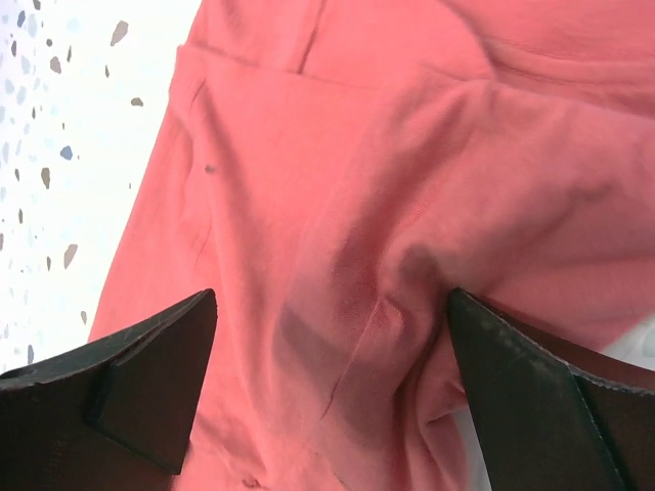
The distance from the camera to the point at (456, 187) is 13.4 cm.
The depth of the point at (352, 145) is 16.4 cm.
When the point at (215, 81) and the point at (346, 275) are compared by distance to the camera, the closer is the point at (346, 275).
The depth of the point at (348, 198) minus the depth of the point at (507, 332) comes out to 4.9 cm.
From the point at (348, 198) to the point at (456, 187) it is 3.9 cm.
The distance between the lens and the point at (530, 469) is 8.9 cm.
